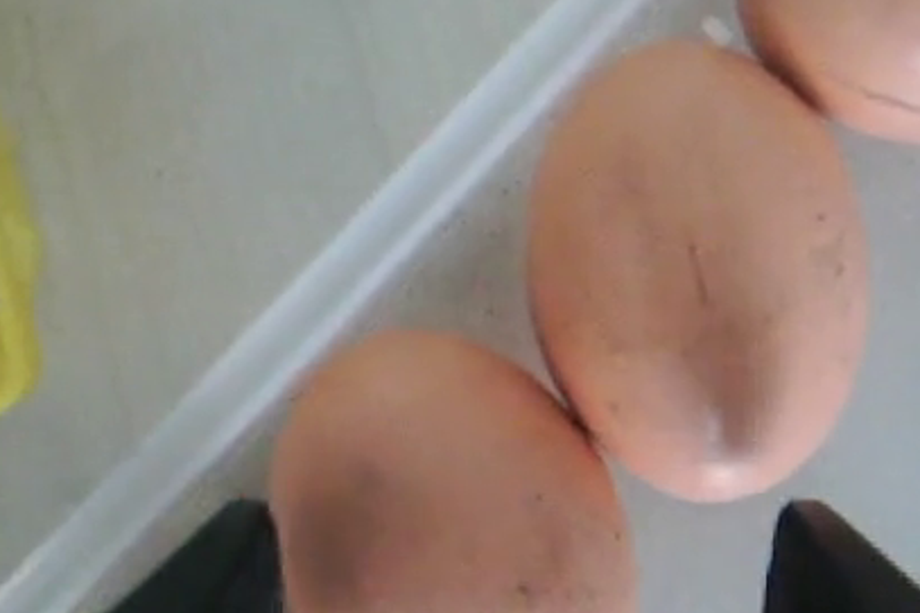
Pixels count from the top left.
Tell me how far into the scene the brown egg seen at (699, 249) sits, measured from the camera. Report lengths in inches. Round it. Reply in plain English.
Looking through the camera, the brown egg seen at (699, 249) is about 5 in away.
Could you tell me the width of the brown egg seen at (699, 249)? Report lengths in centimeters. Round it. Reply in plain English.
The width across the brown egg seen at (699, 249) works out to 4 cm.
